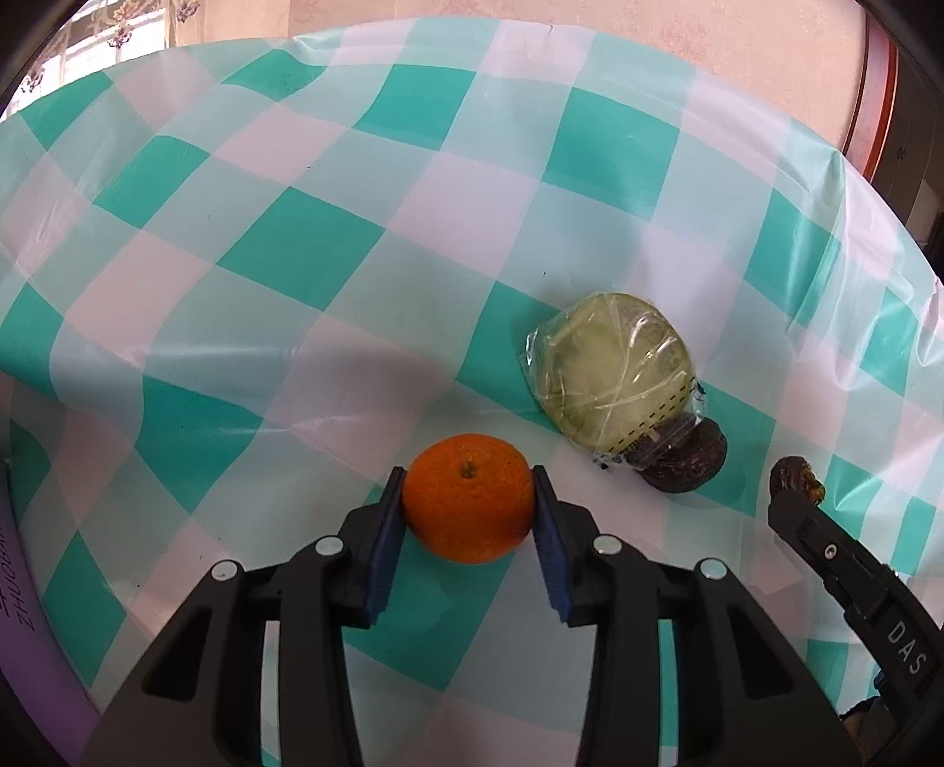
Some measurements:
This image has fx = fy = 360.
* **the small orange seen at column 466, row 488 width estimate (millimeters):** 38
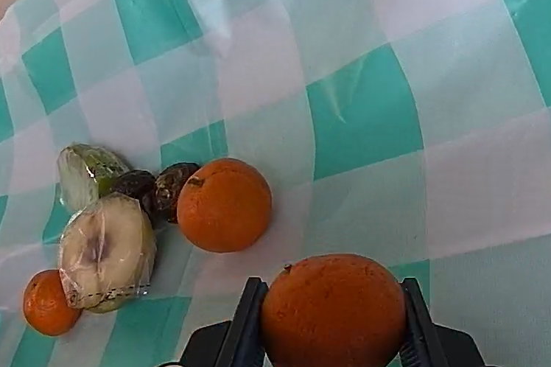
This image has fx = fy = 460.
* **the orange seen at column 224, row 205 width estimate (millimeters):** 44
